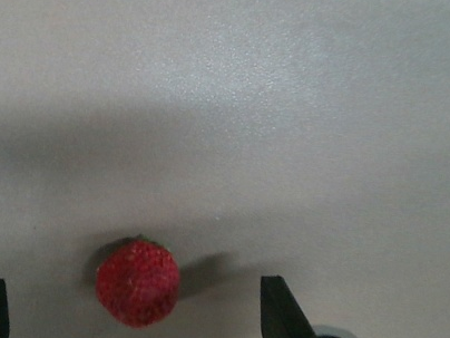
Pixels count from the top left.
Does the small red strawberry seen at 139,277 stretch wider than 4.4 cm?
No

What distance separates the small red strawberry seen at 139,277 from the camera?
The depth is 16.0 cm.

